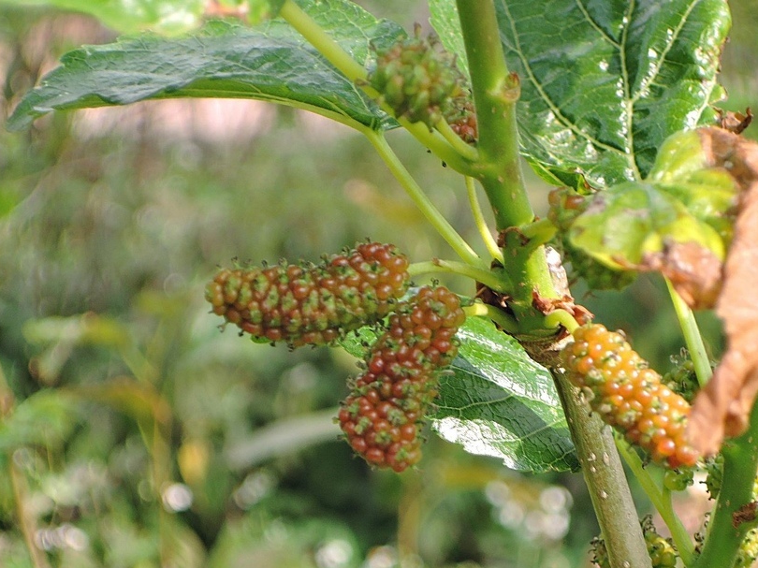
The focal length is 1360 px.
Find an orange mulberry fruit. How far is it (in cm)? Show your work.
Position in the image: (630, 393)
Opposite edges: (575, 331), (693, 464)
Size in the image = sqrt((693 - 575)**2 + (464 - 331)**2) = 178 px
True size ~ 2.2 cm
Depth = focal length * true size / size in the image = 1360 * 2.2 / 178 = 16.8 cm
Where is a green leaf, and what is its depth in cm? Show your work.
Position in the image: (499, 401)
Opposite edges: (361, 332), (577, 469)
Size in the image = sqrt((577 - 361)**2 + (469 - 332)**2) = 256 px
True size ~ 4.2 cm
Depth = focal length * true size / size in the image = 1360 * 4.2 / 256 = 22.3 cm
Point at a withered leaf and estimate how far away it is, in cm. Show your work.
Position in the image: (741, 294)
Opposite edges: (716, 452), (752, 142)
Size in the image = sqrt((752 - 716)**2 + (452 - 142)**2) = 312 px
True size ~ 3.4 cm
Depth = focal length * true size / size in the image = 1360 * 3.4 / 312 = 14.8 cm
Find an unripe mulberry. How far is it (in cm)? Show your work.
Position in the image: (311, 294)
Opposite edges: (213, 310), (409, 281)
Size in the image = sqrt((409 - 213)**2 + (310 - 281)**2) = 198 px
True size ~ 2.6 cm
Depth = focal length * true size / size in the image = 1360 * 2.6 / 198 = 17.9 cm
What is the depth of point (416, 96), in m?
0.162
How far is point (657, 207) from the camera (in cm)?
15.4
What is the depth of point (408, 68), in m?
0.163
